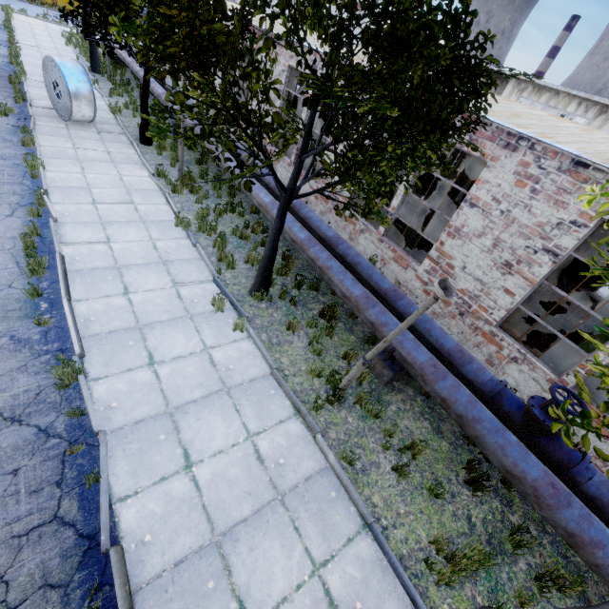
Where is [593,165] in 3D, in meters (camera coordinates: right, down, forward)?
(5.59, -2.70, 5.89)

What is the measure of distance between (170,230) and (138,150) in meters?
5.58

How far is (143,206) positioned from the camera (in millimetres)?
9367

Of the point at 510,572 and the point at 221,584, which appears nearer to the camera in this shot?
the point at 221,584

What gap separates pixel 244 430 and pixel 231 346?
5.97 feet

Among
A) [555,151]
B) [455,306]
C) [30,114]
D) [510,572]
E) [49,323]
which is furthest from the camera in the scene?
[30,114]

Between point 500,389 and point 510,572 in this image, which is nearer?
point 510,572

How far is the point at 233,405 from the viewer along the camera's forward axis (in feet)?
17.8

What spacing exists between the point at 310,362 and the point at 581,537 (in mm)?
4922

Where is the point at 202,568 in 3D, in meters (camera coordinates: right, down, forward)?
(-1.26, 3.26, 3.76)

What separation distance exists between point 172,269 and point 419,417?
21.8ft

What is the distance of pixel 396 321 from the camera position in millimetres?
6562

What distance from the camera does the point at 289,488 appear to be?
471cm

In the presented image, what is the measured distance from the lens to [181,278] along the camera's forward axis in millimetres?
7406

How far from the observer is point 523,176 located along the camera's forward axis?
22.3 ft

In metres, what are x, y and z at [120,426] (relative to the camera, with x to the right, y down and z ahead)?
(-2.82, 1.87, 4.66)

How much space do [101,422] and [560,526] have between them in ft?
23.0

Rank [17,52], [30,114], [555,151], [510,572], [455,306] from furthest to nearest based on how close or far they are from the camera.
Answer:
[17,52], [30,114], [455,306], [555,151], [510,572]

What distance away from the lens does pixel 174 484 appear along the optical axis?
14.1ft

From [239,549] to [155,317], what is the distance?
4.41m

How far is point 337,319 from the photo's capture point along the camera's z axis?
7.35m

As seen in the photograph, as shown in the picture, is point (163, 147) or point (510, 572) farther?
point (163, 147)

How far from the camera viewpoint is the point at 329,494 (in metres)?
4.82
